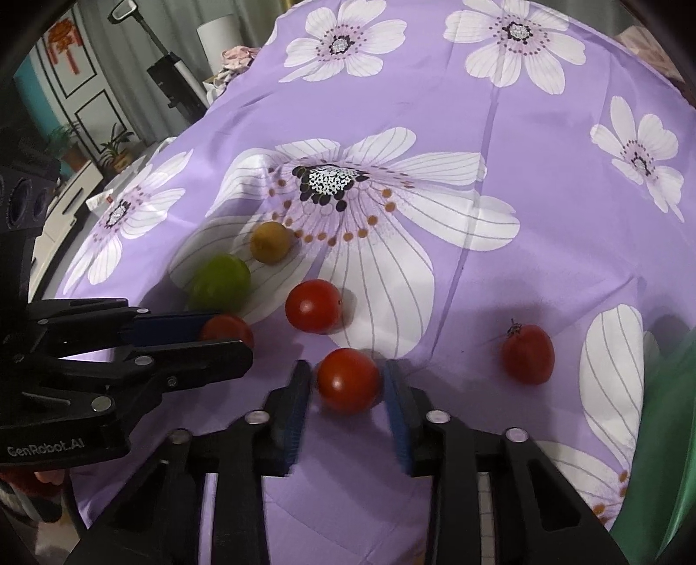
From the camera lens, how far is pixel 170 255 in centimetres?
17.4

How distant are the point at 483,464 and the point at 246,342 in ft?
0.36

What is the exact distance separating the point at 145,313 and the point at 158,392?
57mm

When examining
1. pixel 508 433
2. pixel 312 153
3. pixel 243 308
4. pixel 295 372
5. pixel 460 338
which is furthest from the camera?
pixel 312 153

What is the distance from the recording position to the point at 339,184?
15.9cm

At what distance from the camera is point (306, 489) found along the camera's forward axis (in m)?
0.10

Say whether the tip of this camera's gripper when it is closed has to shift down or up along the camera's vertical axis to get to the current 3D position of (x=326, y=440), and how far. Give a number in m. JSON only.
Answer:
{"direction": "down", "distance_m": 0.031}

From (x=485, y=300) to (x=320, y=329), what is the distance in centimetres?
9.0

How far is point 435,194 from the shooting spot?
0.464ft

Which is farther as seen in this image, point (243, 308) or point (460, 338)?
point (243, 308)

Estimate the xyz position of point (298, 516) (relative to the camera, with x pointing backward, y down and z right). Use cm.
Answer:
(-9.5, 10.4, -2.3)

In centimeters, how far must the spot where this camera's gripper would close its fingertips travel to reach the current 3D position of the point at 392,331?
3.1

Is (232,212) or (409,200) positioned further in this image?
(232,212)

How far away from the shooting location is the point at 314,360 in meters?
0.14

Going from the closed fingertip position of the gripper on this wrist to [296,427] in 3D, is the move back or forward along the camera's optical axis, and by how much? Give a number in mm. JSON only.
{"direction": "back", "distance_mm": 50}

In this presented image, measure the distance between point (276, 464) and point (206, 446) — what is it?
2.3 cm

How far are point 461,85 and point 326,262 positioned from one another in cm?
36.4

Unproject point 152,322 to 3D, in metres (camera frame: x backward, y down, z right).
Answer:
(-0.106, 0.012, -0.095)

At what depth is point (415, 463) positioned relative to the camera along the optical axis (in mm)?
65

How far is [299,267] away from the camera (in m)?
0.17

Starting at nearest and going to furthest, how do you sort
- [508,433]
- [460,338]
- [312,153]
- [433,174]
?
[508,433] < [460,338] < [433,174] < [312,153]

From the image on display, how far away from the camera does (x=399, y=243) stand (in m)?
0.15

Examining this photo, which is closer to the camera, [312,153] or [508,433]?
[508,433]

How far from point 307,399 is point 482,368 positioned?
0.09 m

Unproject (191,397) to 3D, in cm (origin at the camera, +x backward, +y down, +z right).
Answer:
(-13.1, 5.8, -9.1)

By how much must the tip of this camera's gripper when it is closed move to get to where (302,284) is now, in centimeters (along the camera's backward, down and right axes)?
(-0.6, -4.4, -2.4)

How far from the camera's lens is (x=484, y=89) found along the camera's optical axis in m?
0.27
